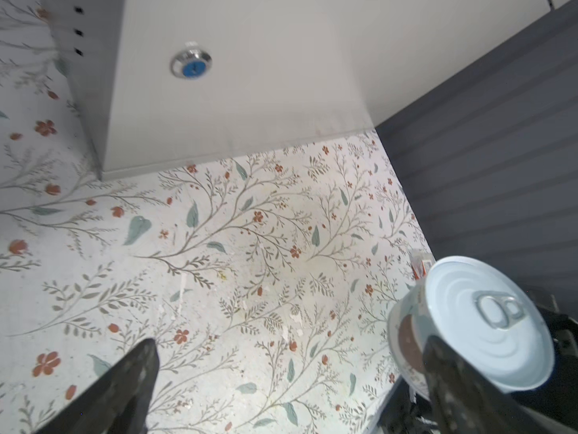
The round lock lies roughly 16.3 cm from the fingertips.
